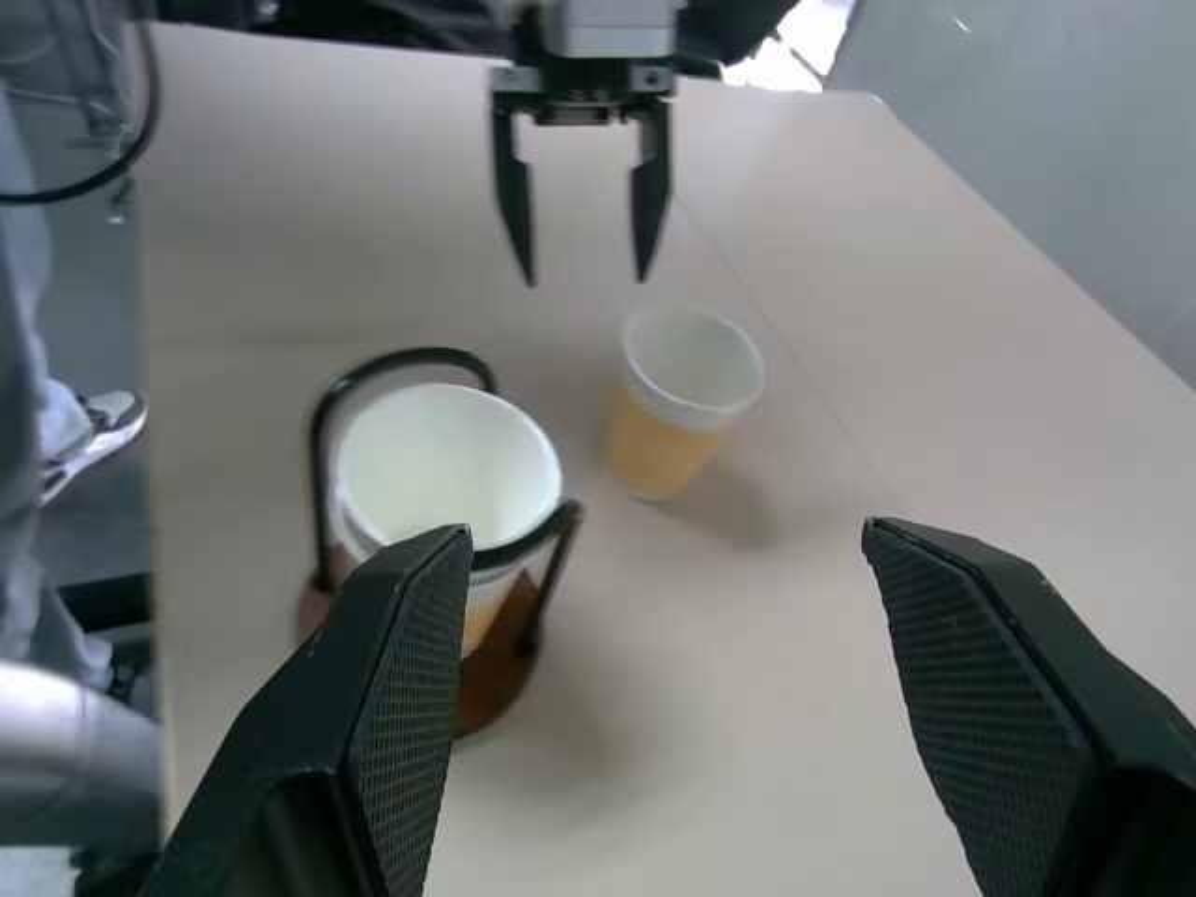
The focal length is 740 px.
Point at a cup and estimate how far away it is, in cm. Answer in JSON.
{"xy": [692, 365], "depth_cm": 38.3}
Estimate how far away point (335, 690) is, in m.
0.065
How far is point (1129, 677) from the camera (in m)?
0.065
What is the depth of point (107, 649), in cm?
89.5
